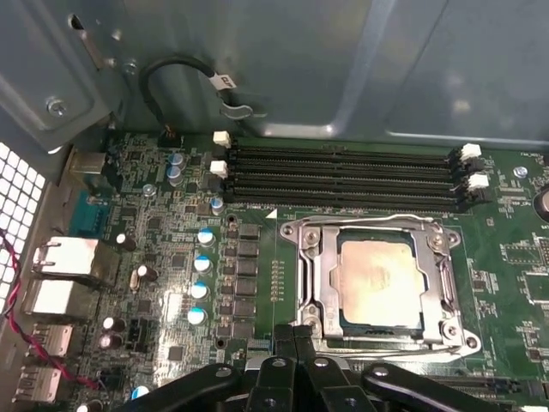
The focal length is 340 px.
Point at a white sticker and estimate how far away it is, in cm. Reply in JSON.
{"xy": [221, 81], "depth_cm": 17.9}
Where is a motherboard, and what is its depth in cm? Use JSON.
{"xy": [204, 282], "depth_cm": 17.8}
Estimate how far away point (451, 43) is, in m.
0.151
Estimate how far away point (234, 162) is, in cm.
19.6
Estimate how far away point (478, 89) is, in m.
0.176
